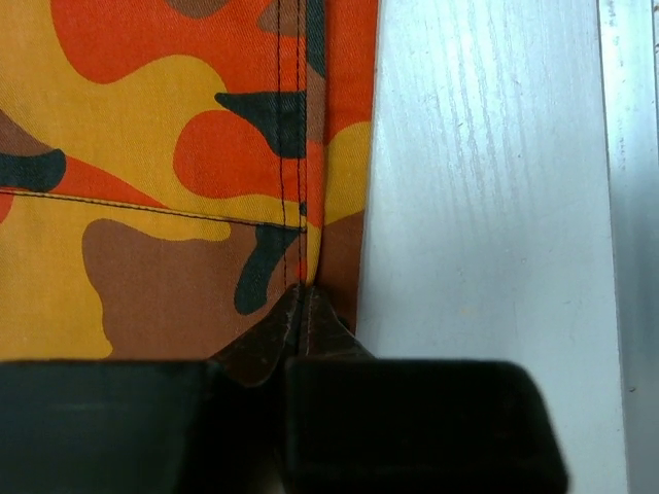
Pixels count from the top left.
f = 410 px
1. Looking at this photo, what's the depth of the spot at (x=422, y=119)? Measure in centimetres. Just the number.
13.9
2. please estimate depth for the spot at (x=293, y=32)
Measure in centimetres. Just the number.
12.9
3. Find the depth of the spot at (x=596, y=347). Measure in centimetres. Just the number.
14.9
